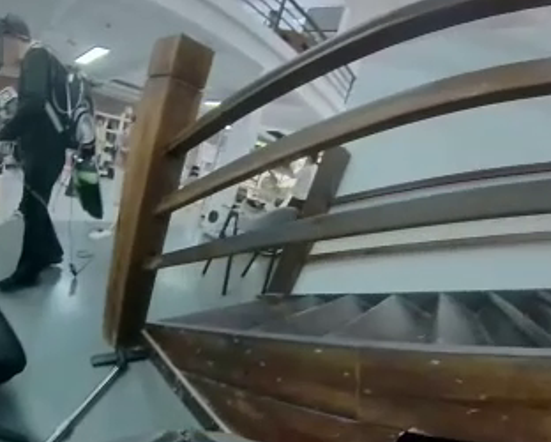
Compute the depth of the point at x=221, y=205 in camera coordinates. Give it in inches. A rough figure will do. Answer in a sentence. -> The depth of the point at x=221, y=205 is 144 inches.
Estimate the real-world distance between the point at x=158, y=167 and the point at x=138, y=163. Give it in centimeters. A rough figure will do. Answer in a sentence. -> The vector from the point at x=158, y=167 to the point at x=138, y=163 has a length of 8 centimeters.
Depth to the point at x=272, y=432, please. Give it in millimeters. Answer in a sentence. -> The point at x=272, y=432 is at a depth of 672 millimeters.
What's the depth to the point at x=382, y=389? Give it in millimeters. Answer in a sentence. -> The camera is separated from the point at x=382, y=389 by 553 millimeters.
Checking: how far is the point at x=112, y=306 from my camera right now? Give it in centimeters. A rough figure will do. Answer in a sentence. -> From the viewpoint of this photo, the point at x=112, y=306 is 97 centimeters away.
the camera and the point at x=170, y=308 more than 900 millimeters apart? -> yes
